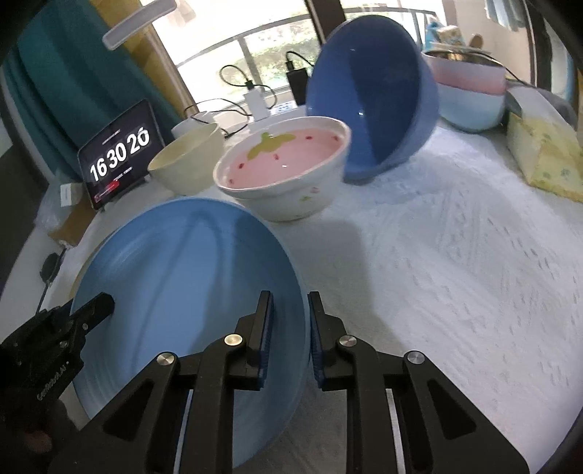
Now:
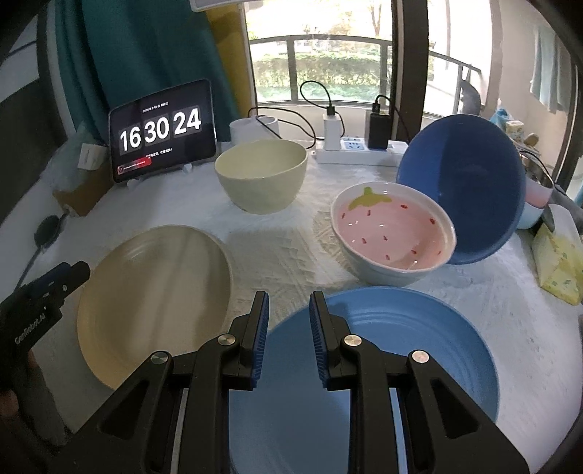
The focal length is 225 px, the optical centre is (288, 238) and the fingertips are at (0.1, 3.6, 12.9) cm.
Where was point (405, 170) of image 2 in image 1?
[314, 104]
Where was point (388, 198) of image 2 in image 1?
[290, 135]
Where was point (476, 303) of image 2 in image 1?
[428, 217]
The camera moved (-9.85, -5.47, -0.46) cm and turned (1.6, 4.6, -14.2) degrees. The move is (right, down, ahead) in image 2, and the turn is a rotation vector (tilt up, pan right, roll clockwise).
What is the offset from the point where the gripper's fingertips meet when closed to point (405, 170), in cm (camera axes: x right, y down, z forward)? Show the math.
In image 1: (314, 104)
Lens distortion: too large to triangulate
Depth ≈ 24.3 cm
Right of the camera ≈ 14.5 cm
Down from the camera ≈ -8.4 cm
From the fingertips = (right, down, depth) - fingertips = (14.5, -8.4, 24.3) - (0.1, 3.6, 12.9) = (14.4, -12.0, 11.4) cm
Between the fingers? no
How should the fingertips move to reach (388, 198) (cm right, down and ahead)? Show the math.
In image 1: (290, 135)
Lens distortion: too large to triangulate
Depth ≈ 22.5 cm
Right of the camera ≈ 11.0 cm
Down from the camera ≈ -4.4 cm
From the fingertips = (right, down, depth) - fingertips = (11.0, -4.4, 22.5) - (0.1, 3.6, 12.9) = (10.9, -8.0, 9.6) cm
Between the fingers? no
